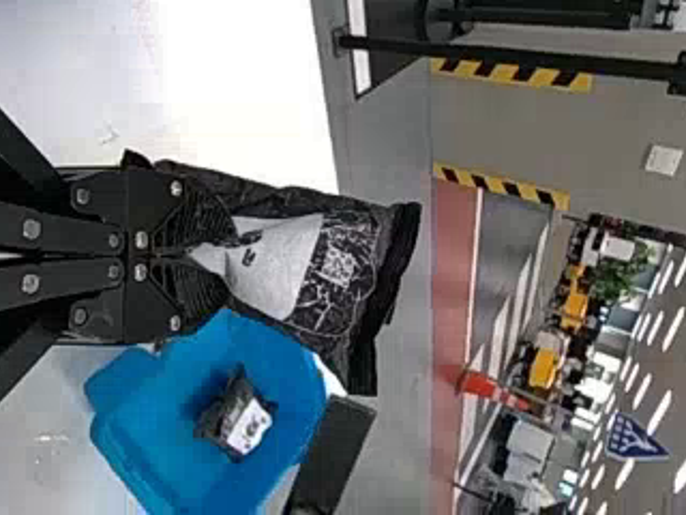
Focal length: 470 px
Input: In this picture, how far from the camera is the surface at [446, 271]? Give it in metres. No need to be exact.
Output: Approx. 3.62 m
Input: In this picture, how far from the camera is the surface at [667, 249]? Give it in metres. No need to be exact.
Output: Approx. 9.21 m
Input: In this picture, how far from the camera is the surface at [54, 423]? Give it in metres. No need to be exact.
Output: Approx. 0.41 m
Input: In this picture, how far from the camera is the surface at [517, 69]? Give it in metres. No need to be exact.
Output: Approx. 2.14 m
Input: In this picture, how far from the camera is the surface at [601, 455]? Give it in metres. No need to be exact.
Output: Approx. 7.70 m
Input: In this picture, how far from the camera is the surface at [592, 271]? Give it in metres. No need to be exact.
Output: Approx. 10.20 m
